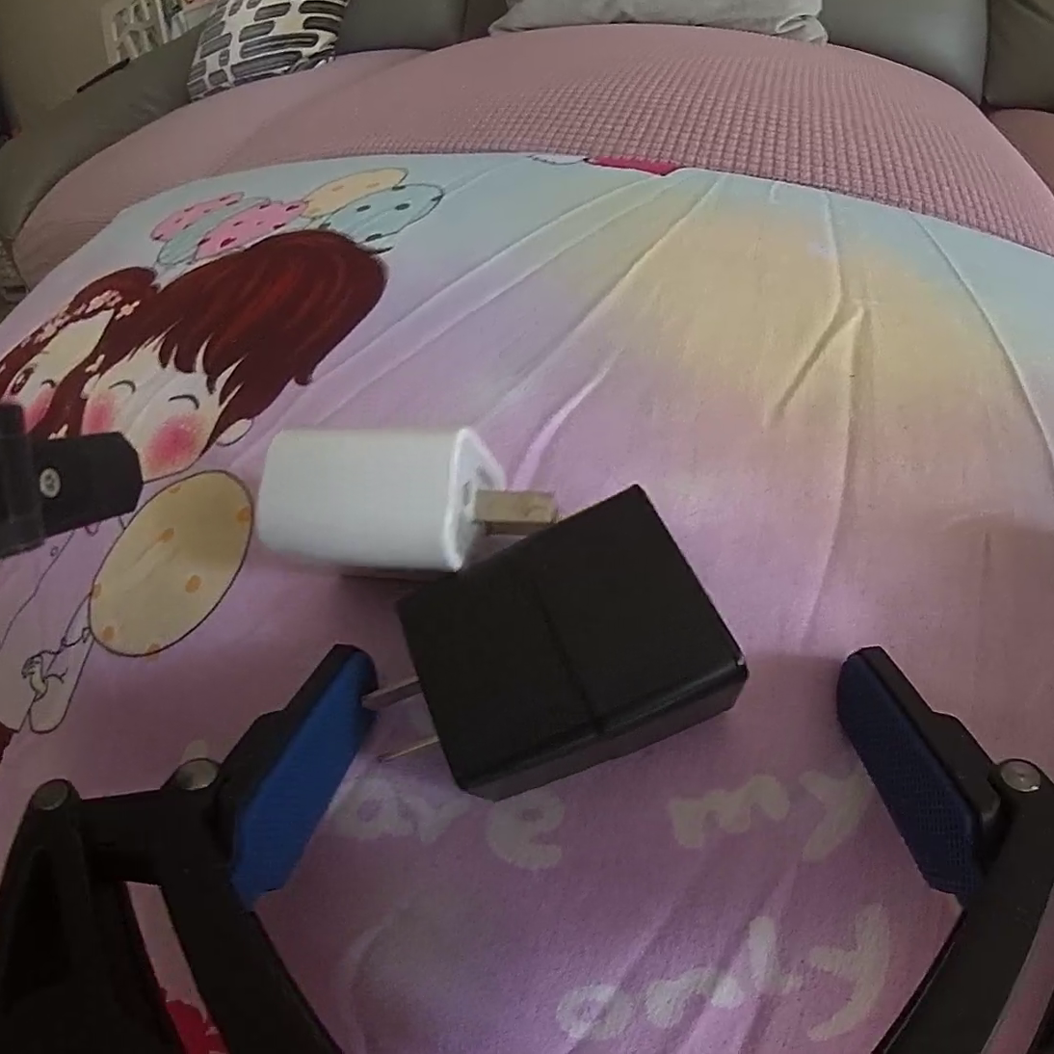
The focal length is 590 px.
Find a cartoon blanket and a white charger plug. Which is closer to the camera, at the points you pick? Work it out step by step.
Cartoon blanket: at (784, 342), depth ≈ 16.6 cm
White charger plug: at (376, 509), depth ≈ 9.7 cm
Comparison: 9.7 < 16.6
Answer: white charger plug
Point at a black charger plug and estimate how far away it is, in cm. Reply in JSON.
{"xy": [571, 658], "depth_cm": 9.2}
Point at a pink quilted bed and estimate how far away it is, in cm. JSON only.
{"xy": [689, 99], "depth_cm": 33.9}
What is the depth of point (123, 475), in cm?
9.8
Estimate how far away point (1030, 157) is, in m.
0.42
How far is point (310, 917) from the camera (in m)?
0.08
